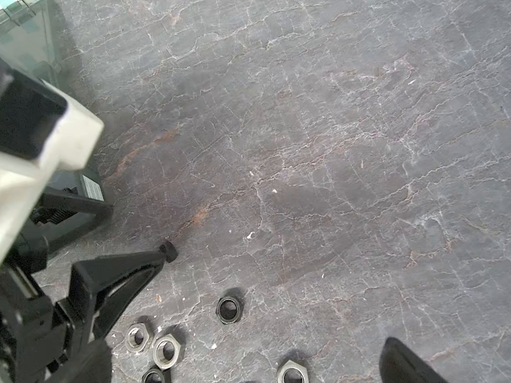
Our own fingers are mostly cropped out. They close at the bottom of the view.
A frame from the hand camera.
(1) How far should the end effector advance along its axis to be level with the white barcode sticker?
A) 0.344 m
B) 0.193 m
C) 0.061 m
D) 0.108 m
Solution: B
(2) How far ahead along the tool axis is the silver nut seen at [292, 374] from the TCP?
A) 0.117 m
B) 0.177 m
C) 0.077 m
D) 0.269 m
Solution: C
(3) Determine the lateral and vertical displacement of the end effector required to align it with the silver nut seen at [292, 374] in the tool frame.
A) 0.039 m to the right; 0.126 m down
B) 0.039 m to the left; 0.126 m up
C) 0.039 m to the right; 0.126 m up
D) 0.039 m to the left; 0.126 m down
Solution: A
